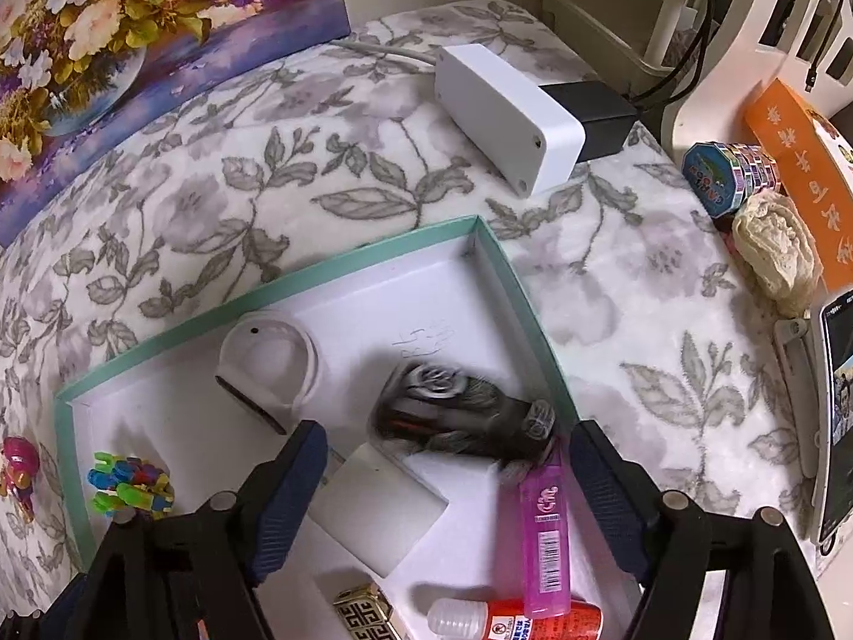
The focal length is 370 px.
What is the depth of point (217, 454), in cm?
15.8
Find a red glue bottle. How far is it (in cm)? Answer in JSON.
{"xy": [527, 623], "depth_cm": 11.6}
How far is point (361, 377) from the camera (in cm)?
17.1
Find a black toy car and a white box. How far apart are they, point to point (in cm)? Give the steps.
Black toy car: pixel (466, 417), depth ≈ 13.8 cm
White box: pixel (508, 116), depth ≈ 17.4 cm
Offset across the image ≈ 14.8 cm
Depth offset = 17.4 − 13.8 = 3.6 cm
Straight-line distance = √(offset across the image² + depth offset²) = √(14.8² + 3.6²) = 15.2 cm
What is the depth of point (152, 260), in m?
0.20
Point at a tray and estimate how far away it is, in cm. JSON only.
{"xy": [268, 292], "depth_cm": 15.9}
